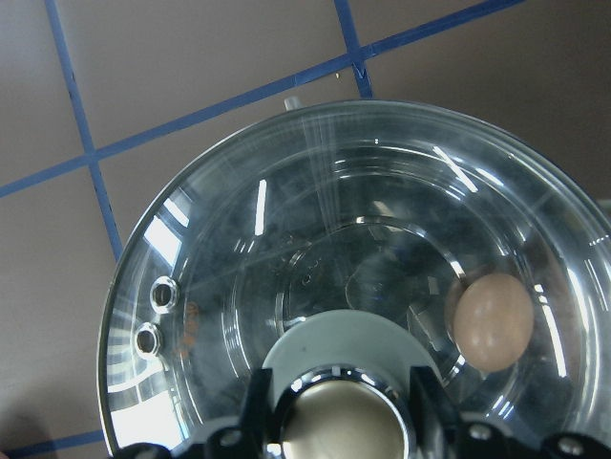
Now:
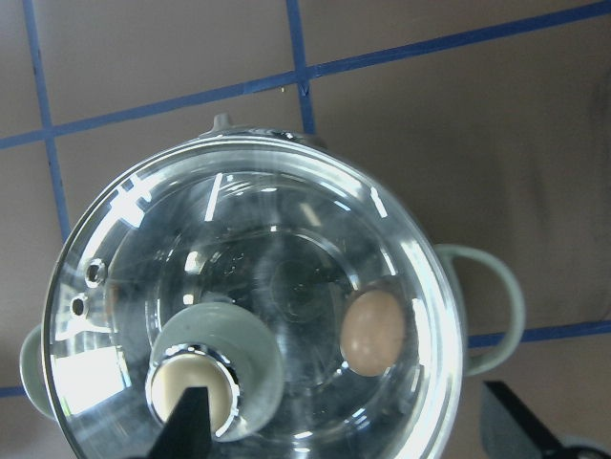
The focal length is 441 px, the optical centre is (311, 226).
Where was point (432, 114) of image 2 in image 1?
[507, 76]
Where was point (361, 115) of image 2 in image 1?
[427, 89]
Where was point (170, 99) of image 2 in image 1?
[216, 104]
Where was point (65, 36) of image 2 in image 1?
[99, 55]
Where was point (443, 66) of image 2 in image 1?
[511, 24]
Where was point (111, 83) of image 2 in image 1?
[152, 96]
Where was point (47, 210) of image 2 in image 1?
[97, 239]
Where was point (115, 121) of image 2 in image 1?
[161, 135]
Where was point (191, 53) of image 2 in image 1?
[233, 52]
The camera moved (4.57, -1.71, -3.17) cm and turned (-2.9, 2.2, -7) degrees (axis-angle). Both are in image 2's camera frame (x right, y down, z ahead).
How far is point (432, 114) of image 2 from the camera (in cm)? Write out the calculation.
Same point in image 1: (507, 76)
Lens distortion: small
With the camera's turn undone = (507, 76) rotated by (2.9, -2.2, 7) degrees = (508, 78)
Parallax in x = 508 - 432 = 76 px
Pixels from centre = 508 - 311 = 197 px
Depth = (focal length · move right - pixels from centre · move ahead) / parallax = (441 · 4.57 - 197 · (-3.17)) / 76 = (2015.37 - (-624.49)) / 76 = 2639.86 / 76 = 34.7 cm
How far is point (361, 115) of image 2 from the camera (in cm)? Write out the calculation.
Same point in image 1: (427, 89)
Lens distortion: small
With the camera's turn undone = (427, 89) rotated by (2.9, -2.2, 7) degrees = (428, 80)
Parallax in x = 428 - 361 = 67 px
Pixels from centre = 428 - 311 = 117 px
Depth = (focal length · move right - pixels from centre · move ahead) / parallax = (441 · 4.57 - 117 · (-3.17)) / 67 = (2015.37 - (-370.89)) / 67 = 2386.26 / 67 = 35.6 cm
